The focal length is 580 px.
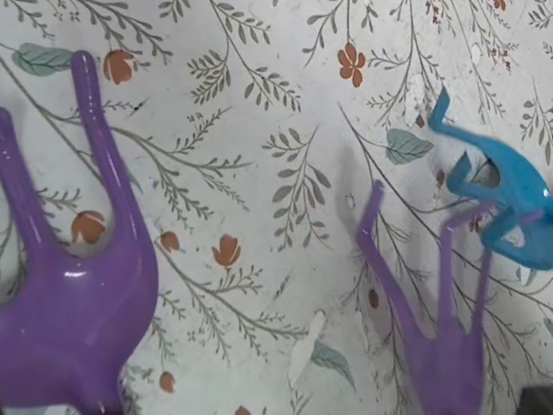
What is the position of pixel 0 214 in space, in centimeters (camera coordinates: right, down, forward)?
(-9.1, 0.1, 19.2)

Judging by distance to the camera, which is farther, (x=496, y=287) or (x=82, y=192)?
(x=496, y=287)

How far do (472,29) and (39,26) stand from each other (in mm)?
228

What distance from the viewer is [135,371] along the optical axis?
21.7 centimetres

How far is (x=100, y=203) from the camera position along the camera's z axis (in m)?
0.208

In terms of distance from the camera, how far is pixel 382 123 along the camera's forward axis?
0.905ft

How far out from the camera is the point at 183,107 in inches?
8.78

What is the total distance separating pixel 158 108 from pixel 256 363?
102mm

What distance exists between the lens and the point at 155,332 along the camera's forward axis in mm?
220

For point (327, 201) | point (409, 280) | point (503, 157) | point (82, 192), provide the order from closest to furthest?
point (82, 192)
point (327, 201)
point (409, 280)
point (503, 157)

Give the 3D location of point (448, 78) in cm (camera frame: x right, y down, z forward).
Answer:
(9.1, -6.5, 30.0)

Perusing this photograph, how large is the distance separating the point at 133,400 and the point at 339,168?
0.394 feet

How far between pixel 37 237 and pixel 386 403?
0.167 meters

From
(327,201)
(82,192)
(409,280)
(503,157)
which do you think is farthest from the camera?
(503,157)

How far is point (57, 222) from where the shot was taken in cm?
20.1

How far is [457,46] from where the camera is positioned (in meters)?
0.303

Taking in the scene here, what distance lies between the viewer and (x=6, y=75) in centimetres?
19.1

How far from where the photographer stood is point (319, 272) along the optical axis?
257 millimetres

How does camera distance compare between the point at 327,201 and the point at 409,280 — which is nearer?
the point at 327,201

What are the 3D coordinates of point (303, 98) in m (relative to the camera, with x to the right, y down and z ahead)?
(0.011, -0.047, 0.252)

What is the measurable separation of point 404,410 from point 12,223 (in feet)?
0.614

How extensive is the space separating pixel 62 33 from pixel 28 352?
10.0cm
